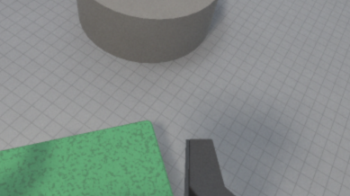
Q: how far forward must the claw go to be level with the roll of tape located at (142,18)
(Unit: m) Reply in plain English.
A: Looking down the gripper's axis, the fingertips are behind the roll of tape located at (142,18) by 0.111 meters.
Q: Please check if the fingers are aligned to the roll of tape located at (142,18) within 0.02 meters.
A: no
